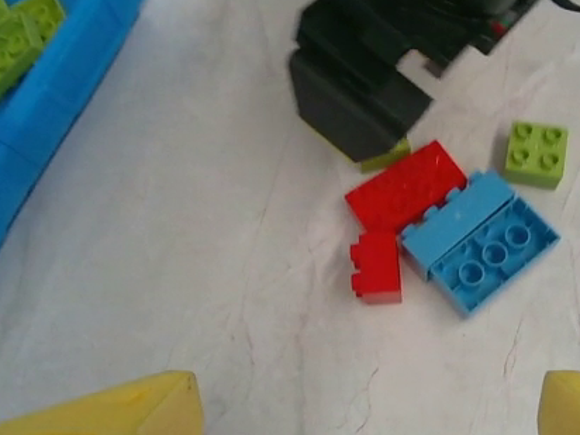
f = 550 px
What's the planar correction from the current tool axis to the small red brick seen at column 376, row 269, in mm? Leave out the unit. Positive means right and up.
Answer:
[6, -87]
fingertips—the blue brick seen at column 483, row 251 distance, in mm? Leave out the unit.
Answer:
206
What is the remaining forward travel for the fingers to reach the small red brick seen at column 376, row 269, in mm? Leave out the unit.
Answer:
168
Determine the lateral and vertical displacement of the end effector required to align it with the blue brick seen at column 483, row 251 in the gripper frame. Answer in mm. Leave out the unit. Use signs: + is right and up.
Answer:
[62, -82]
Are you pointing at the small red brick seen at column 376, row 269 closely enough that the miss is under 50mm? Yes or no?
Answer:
No
